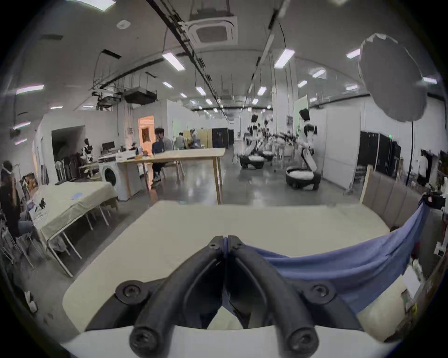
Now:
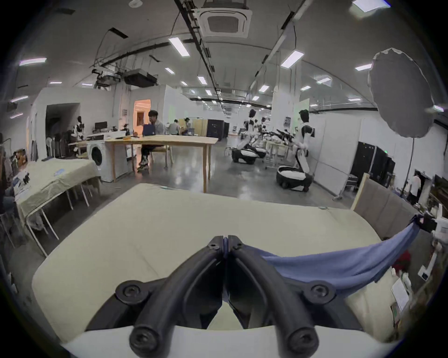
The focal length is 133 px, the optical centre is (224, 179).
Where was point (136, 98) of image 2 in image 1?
[139, 115]
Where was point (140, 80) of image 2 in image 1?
[141, 98]
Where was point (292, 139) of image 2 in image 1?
[296, 140]
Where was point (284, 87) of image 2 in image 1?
[281, 87]
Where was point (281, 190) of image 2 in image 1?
[291, 191]
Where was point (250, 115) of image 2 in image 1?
[253, 120]
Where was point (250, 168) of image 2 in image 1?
[259, 172]
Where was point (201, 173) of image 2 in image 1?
[212, 183]
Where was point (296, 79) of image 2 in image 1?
[292, 77]
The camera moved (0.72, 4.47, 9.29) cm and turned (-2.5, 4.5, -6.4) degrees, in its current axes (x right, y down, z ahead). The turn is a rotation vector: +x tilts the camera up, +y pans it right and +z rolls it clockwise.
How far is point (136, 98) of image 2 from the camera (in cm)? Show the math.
Same point in image 1: (139, 115)
Lens distortion: too large to triangulate
Estimated depth ≈ 517.1 cm
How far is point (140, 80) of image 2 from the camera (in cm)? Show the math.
Same point in image 1: (141, 98)
Lens distortion: too large to triangulate
Estimated depth ≈ 415.6 cm
